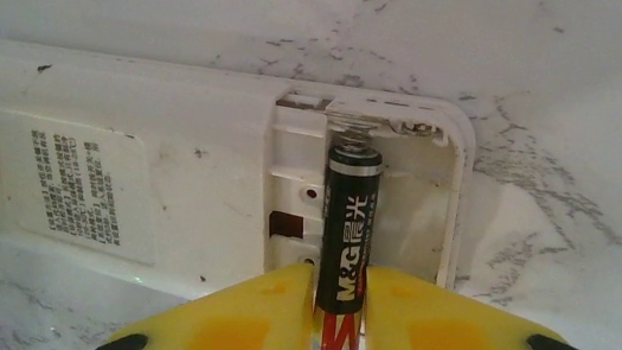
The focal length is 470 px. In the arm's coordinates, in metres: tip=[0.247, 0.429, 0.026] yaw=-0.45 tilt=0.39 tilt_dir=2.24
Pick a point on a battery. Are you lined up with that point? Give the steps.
Battery: at (350, 217)
Where the gripper would land: (339, 288)
Offset right in the image ~ 0.004 m
Offset up in the image ~ 0.017 m
Image right, in the arm's axes = (cos(yaw), sin(yaw)) = (cos(-0.45), sin(-0.45)) = (0.900, -0.435)
Image up, in the arm's axes = (-sin(yaw), cos(yaw)) = (0.435, 0.900)
Move = offset right * image right + offset up * image up = 0.004 * (0.900, -0.435) + 0.017 * (0.435, 0.900) = (0.011, 0.014) m
Target = tip + move = (0.247, 0.429) + (0.011, 0.014) = (0.258, 0.443) m
Distance to move = sqrt(0.011**2 + 0.014**2) = 0.018 m
Lined up (within 0.02 m)? 0.018 < 0.02, so yes
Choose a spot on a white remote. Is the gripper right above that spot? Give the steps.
White remote: at (159, 176)
Where the gripper would land: (339, 288)
Offset right in the image ~ -0.037 m
Offset up in the image ~ 0.021 m
Image right, in the arm's axes = (cos(yaw), sin(yaw)) = (cos(-0.45), sin(-0.45)) = (0.900, -0.435)
Image up, in the arm's axes = (-sin(yaw), cos(yaw)) = (0.435, 0.900)
Move = offset right * image right + offset up * image up = -0.037 * (0.900, -0.435) + 0.021 * (0.435, 0.900) = (-0.024, 0.035) m
Target = tip + move = (0.247, 0.429) + (-0.024, 0.035) = (0.223, 0.464) m
Distance to move = sqrt((-0.024)**2 + 0.035**2) = 0.042 m
Lined up (within 0.02 m)? 0.042 >= 0.02, so no
